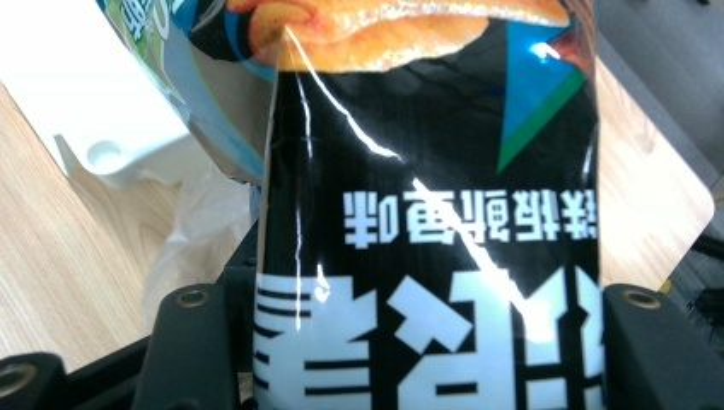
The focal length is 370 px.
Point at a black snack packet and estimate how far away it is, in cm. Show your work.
Pixel: (429, 306)
Endpoints: (262, 217), (596, 213)
Size in the image = √((596 − 262)² + (217 − 213)²) = 334 px
True size ≈ 5.7 cm
Depth = focal length × true size / size in the image = 370 × 5.7 / 334 = 6.3 cm
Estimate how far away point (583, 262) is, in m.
0.063
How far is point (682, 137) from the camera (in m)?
1.294
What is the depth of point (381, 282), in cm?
5.9
